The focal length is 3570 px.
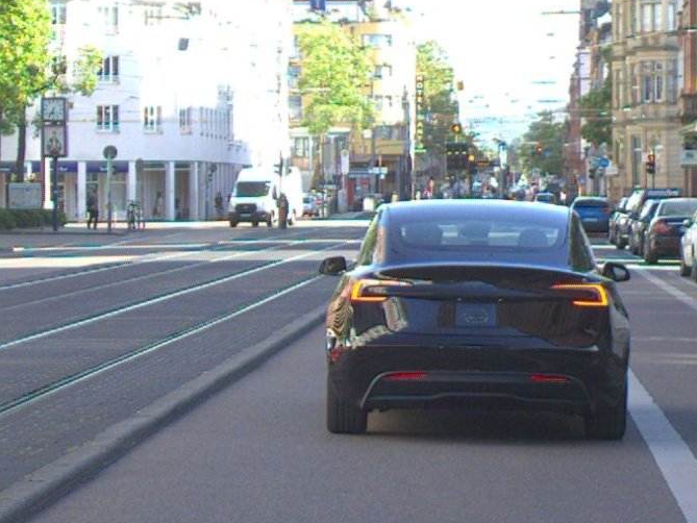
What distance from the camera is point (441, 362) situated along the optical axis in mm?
20784

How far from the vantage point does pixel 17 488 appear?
57.8ft

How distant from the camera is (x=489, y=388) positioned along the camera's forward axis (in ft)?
67.2

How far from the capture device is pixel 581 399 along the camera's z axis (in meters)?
20.7

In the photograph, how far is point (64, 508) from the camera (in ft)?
54.2

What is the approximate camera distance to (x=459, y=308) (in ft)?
68.0
